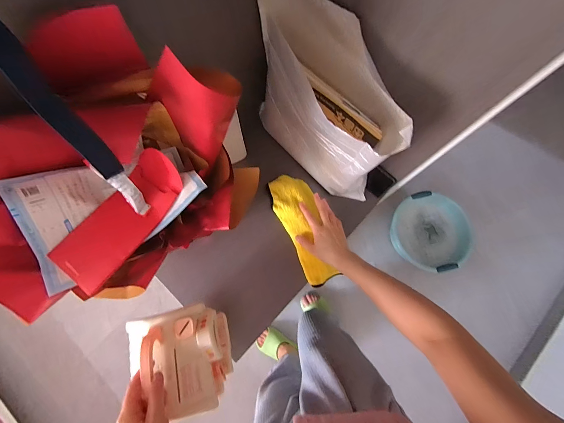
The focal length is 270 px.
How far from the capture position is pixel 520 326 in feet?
4.001

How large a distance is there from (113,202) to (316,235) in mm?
401

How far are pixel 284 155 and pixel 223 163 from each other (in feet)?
1.121

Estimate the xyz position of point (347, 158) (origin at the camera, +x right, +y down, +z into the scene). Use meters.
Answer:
(0.124, -0.101, 0.517)

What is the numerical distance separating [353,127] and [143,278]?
472 millimetres

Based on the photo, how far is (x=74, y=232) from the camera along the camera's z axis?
0.406 metres

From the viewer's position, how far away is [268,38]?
1.854 feet

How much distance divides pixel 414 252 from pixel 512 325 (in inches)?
20.71

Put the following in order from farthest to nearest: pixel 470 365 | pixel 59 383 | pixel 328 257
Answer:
pixel 59 383 > pixel 328 257 > pixel 470 365

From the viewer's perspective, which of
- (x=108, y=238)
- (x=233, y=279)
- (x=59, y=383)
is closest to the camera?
(x=108, y=238)

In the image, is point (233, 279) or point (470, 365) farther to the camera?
point (233, 279)

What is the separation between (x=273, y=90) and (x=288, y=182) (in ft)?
0.731

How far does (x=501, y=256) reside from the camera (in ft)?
4.312

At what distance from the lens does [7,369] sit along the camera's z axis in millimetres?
1185

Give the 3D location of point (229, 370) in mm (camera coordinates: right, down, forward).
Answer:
(-109, 332, 563)

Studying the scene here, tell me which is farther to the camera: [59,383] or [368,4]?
[59,383]

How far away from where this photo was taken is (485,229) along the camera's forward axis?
4.601 ft

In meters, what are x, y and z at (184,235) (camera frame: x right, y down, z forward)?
(-0.154, 0.038, 0.427)

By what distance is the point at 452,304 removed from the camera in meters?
1.308

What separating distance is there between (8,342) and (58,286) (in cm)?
132.2

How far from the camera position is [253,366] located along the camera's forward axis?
1.245m

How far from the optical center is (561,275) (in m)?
1.293
